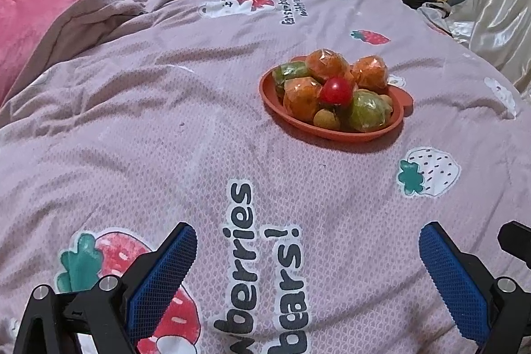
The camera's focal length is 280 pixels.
Would the red tomato located at x=337, y=91 be narrow enough for fingers opened to 4 cm? Return a boolean. -> True
With the wrist camera held in place, toward which side should the orange plate located at x=402, y=102 be moved to centre it horizontally in the image? -> Left.
camera frame: the location of the orange plate located at x=402, y=102 relative to the red tomato located at x=337, y=91, as left/right, up/down, forward/back distances? Use centimetres. -> Right by 7.7 cm / down by 0.0 cm / forward by 4.0 cm.
